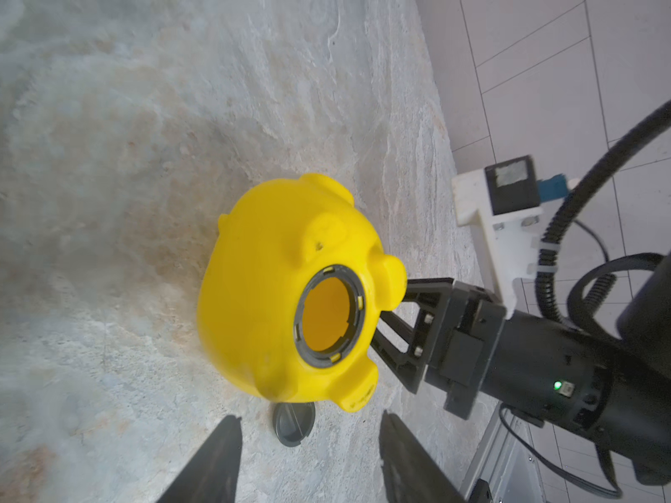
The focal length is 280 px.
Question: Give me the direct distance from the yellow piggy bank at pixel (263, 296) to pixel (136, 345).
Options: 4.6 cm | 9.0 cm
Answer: 9.0 cm

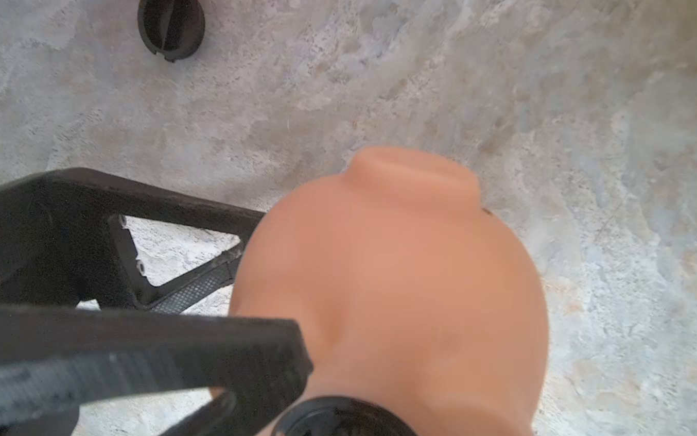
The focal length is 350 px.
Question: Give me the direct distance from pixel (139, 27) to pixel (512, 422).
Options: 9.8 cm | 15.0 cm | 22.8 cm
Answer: 22.8 cm

